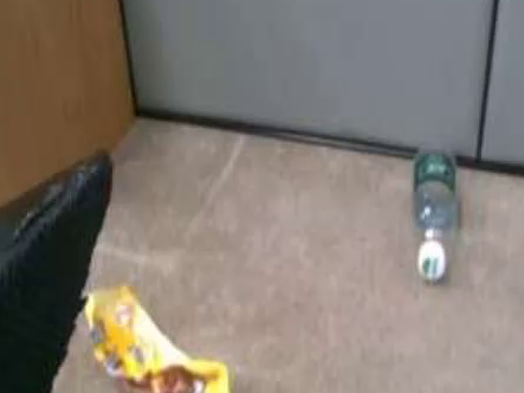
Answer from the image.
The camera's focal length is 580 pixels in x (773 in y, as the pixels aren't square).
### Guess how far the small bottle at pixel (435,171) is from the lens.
The small bottle at pixel (435,171) lies at roughly 74.3 centimeters from the camera.

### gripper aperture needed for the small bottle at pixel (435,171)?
For the small bottle at pixel (435,171), the width is 5.4 centimeters.

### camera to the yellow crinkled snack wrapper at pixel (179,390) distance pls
Seen from the camera, the yellow crinkled snack wrapper at pixel (179,390) lies at a depth of 54.8 centimeters.

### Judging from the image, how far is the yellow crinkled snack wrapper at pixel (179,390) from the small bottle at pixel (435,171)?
Measured point to point, the yellow crinkled snack wrapper at pixel (179,390) and the small bottle at pixel (435,171) are 37.7 centimeters apart.

